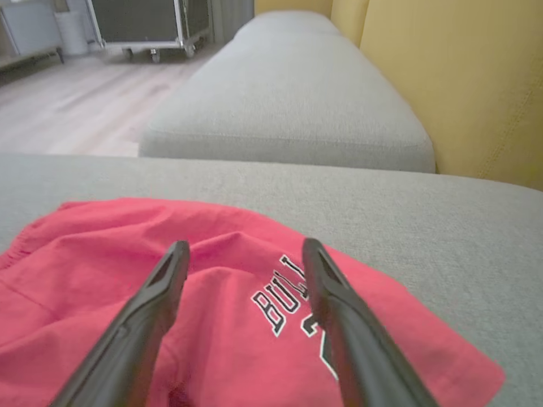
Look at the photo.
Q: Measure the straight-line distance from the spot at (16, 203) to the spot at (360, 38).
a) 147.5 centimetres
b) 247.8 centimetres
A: a
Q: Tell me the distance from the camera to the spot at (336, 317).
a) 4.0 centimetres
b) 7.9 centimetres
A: b
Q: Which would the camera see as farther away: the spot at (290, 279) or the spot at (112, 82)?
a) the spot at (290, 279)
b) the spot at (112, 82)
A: b
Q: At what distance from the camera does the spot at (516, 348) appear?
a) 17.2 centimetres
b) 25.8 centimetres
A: a
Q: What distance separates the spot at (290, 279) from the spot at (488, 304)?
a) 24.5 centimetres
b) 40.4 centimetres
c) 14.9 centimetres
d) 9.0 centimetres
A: c
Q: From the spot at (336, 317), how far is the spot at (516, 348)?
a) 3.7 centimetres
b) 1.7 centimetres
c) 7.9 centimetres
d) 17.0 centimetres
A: d
